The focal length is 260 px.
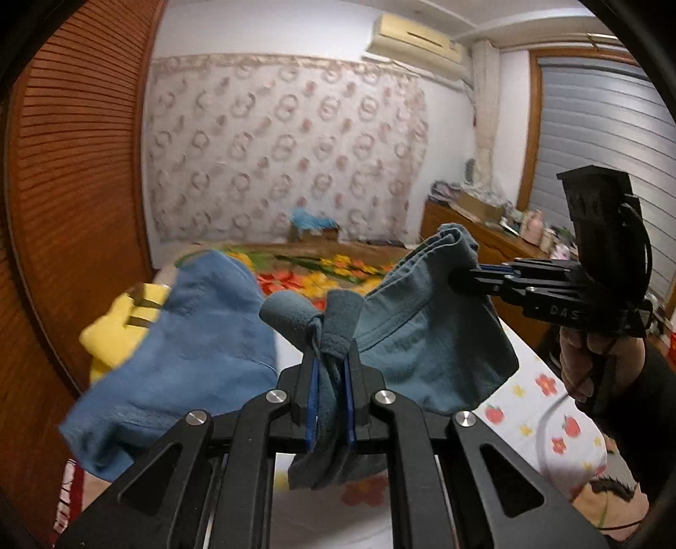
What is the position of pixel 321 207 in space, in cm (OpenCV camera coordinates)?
(-7.4, -60.2, 197.5)

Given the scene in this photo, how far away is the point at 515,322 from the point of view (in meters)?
1.296

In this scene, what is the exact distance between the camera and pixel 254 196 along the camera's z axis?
1816mm

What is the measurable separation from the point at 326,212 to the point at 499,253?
1.305 m

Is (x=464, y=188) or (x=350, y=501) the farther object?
(x=464, y=188)

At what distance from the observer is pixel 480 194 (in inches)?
66.00

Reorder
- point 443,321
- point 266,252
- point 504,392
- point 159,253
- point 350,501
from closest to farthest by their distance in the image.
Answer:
point 443,321, point 350,501, point 504,392, point 266,252, point 159,253

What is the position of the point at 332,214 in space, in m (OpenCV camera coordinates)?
(0.007, -0.551, 2.015)

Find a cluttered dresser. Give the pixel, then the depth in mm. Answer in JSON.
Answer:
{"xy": [486, 228], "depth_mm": 1520}

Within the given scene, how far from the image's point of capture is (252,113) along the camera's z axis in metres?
1.512

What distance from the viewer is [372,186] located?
1.967m

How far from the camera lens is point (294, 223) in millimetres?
1906

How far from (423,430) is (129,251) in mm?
1134

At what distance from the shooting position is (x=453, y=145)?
190.6 centimetres

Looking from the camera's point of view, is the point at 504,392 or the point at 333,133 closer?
the point at 504,392

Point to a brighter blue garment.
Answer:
[190, 359]

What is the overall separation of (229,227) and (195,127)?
2.748ft

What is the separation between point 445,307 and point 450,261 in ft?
0.106

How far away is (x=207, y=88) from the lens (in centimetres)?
132.0
